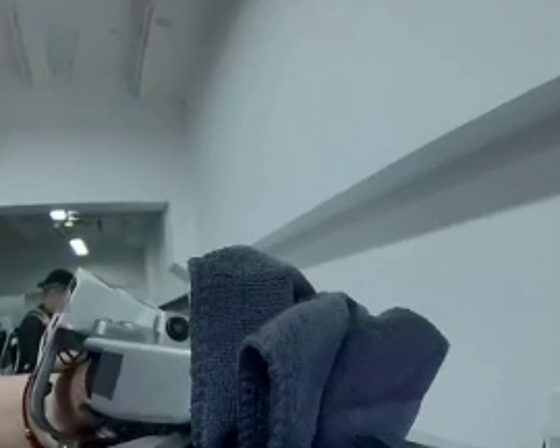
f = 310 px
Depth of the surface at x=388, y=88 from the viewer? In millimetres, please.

763 millimetres

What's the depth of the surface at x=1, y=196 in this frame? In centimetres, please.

196.1 centimetres

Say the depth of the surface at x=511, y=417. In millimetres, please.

544 millimetres

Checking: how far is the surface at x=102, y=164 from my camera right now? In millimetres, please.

2324 millimetres

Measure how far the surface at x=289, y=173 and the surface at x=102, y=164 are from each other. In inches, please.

73.1 inches

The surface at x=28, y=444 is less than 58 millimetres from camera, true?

no

